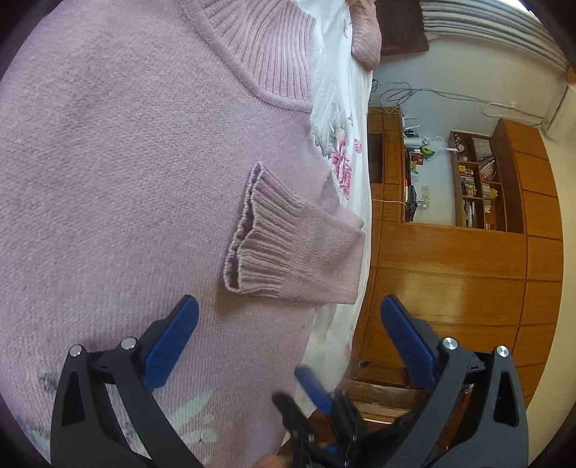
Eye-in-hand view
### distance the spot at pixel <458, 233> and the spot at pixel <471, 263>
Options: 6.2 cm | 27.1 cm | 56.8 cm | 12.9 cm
27.1 cm

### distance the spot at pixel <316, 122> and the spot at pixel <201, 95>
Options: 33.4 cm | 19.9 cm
19.9 cm

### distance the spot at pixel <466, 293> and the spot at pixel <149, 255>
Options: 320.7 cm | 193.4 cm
193.4 cm

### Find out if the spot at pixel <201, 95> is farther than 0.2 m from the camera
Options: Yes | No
No

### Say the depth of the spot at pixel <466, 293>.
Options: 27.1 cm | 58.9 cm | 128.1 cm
128.1 cm

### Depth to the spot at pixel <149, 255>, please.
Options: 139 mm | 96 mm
96 mm

